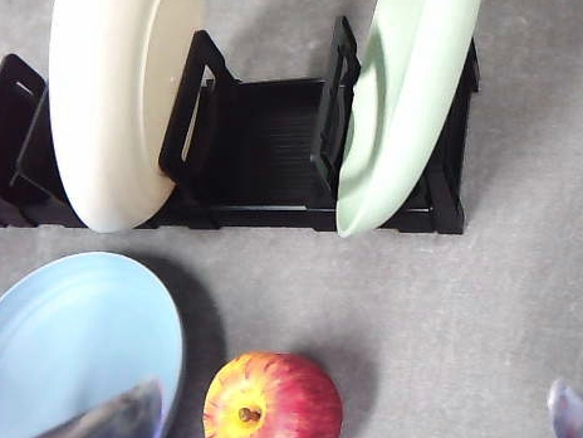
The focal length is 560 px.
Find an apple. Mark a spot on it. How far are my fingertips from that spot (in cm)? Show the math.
Where the fingertips would meet: pixel (360, 396), depth ≈ 13.4 cm
Apple: pixel (273, 407), depth ≈ 28.8 cm
Forward = object depth - fingertip depth = 28.8 - 13.4 = 15.4 cm
Right of the fingertips ≈ -4.4 cm
Down from the fingertips ≈ 3.5 cm
Total distance = sqrt(forward^2 + right^2 + down^2) = sqrt(15.4^2 + (-4.4)^2 + 3.5^2) = 16.4 cm
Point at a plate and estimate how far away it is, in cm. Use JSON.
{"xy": [87, 329], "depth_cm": 41.1}
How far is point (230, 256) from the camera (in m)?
0.403
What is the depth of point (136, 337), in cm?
39.4
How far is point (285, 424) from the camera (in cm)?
28.5
